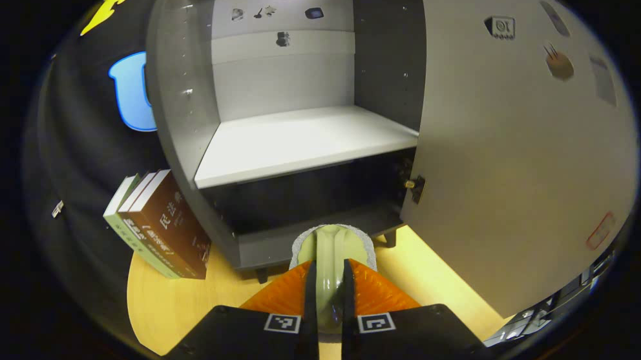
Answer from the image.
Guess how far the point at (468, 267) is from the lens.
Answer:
about 23.7 centimeters
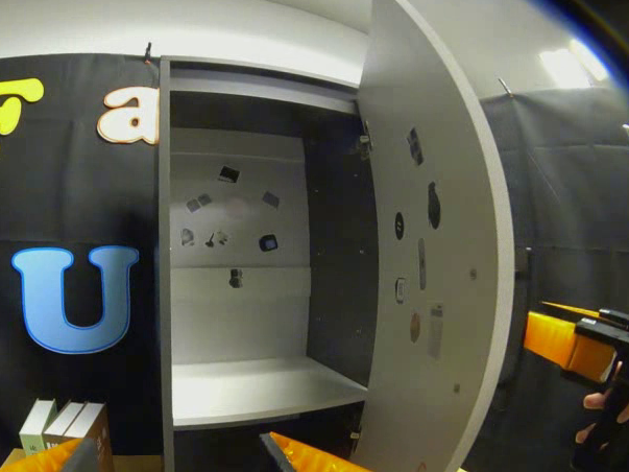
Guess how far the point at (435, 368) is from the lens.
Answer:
about 42.6 centimeters
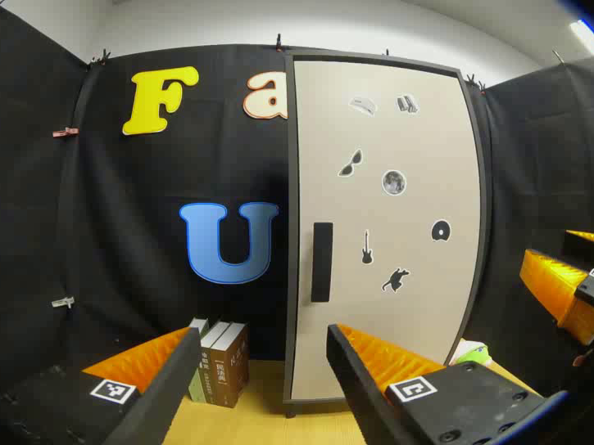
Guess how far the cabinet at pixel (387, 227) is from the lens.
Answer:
about 44.1 centimeters
